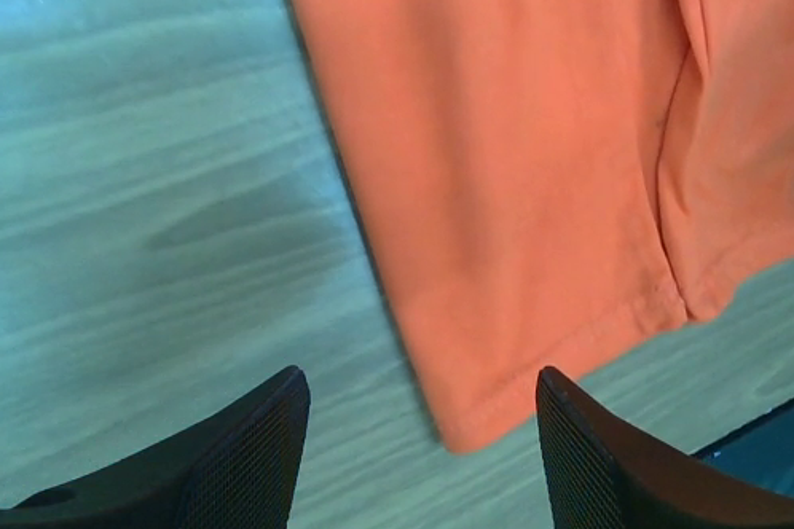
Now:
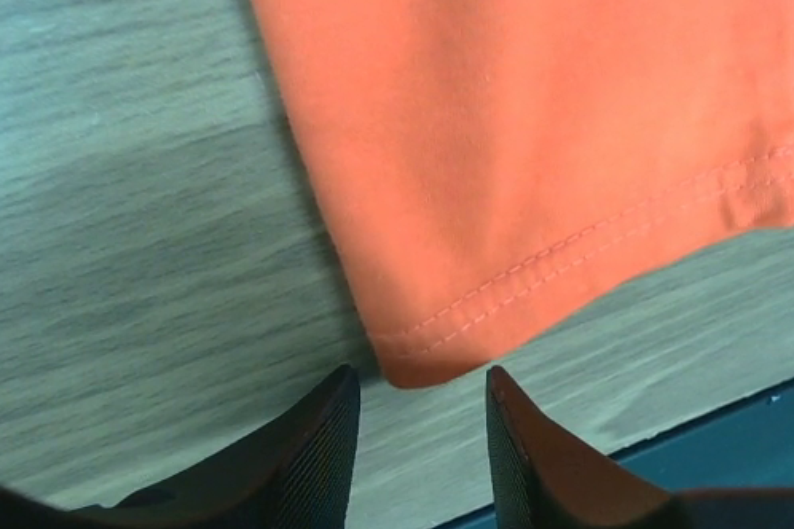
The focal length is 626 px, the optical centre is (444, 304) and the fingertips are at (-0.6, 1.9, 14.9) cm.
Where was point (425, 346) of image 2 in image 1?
[468, 423]
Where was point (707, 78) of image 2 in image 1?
[610, 253]
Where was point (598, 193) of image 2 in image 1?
[559, 322]
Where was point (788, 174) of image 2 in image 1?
[669, 299]
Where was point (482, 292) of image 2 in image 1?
[499, 388]
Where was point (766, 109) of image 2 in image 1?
[648, 264]
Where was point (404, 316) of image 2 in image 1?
[454, 405]
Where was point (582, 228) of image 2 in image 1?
[553, 344]
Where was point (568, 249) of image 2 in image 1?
[546, 357]
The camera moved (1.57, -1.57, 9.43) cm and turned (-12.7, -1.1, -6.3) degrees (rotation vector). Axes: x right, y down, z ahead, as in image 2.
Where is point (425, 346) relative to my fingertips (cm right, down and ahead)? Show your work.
Same point in image 1: (468, 423)
Lens distortion: small
With the camera's turn undone = (468, 423) rotated by (12.7, 1.1, 6.3) degrees = (474, 286)
Disparity in y = 286 - 346 = -60 px
Pixels from centre = 286 - 304 = -18 px
Depth = (focal length · move down - pixels from centre · move ahead) / disparity = (626 · (-1.57) - (-18) · 9.43) / (-60) = (-982.82 - (-169.74)) / (-60) = -813.08 / (-60) = 13.6 cm
Right of the camera = (x - centre x) · depth / focal length = (425 - 444) · 13.6 / 626 = -0.4 cm
Down from the camera = (y - centre y) · depth / focal length = (346 - 304) · 13.6 / 626 = 0.9 cm
From the fingertips = (right, down, depth) - fingertips = (-0.4, 0.9, 13.6) - (-0.6, 1.9, 14.9) = (0.2, -1.0, -1.3) cm
Between the fingers? maybe
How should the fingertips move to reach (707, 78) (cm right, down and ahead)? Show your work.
Same point in image 1: (610, 253)
Lens distortion: small
With the camera's turn undone = (610, 253) rotated by (12.7, 1.1, 6.3) degrees = (643, 128)
Disparity in x = 643 - 707 = -64 px
Pixels from centre = 643 - 444 = 199 px
Depth = (focal length · move right - pixels from centre · move ahead) / disparity = (626 · 1.57 - 199 · 9.43) / (-64) = (982.82 - 1876.57) / (-64) = -893.75 / (-64) = 14.0 cm
Right of the camera = (x - centre x) · depth / focal length = (707 - 444) · 14.0 / 626 = 5.9 cm
Down from the camera = (y - centre y) · depth / focal length = (78 - 304) · 14.0 / 626 = -5.1 cm
From the fingertips = (right, down, depth) - fingertips = (5.9, -5.1, 14.0) - (-0.6, 1.9, 14.9) = (6.5, -7.0, -0.9) cm
Between the fingers? no
